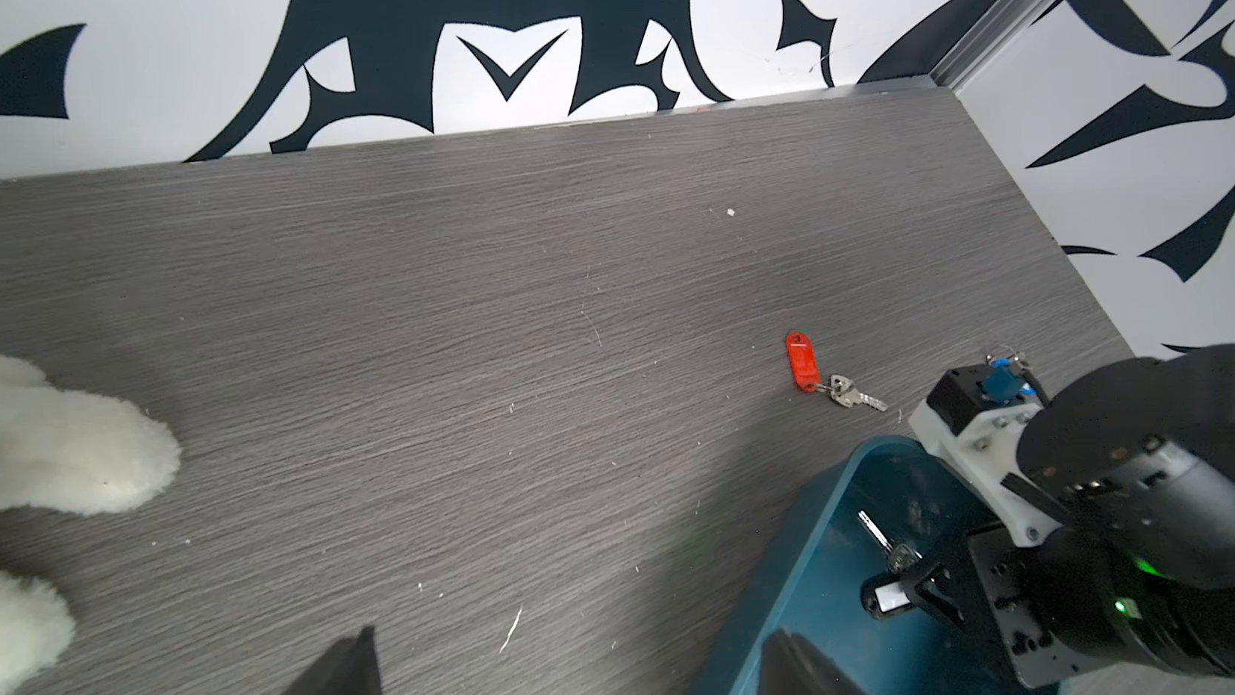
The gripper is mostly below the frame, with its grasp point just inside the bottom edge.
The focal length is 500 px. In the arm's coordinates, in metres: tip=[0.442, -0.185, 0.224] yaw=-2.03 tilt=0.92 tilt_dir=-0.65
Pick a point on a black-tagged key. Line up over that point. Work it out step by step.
Black-tagged key: pixel (888, 596)
Spot straight below the gripper: (471, 645)
Offset right in the image ≈ 0.255 m
Offset up in the image ≈ 0.024 m
Image right, in the arm's axes = (cos(yaw), sin(yaw)) = (cos(-2.03), sin(-2.03)) = (-0.443, -0.896)
Image up, in the arm's axes = (-sin(yaw), cos(yaw)) = (0.896, -0.443)
Move = offset right × image right + offset up × image up = 0.255 × (-0.443, -0.896) + 0.024 × (0.896, -0.443) = (-0.091, -0.239) m
New position = tip + move = (0.442, -0.185) + (-0.091, -0.239) = (0.351, -0.424) m
Length of the move = √((-0.091)² + (-0.239)²) = 0.256 m
Lined up before moving (within 0.02 m)? 0.256 ≥ 0.02, so no
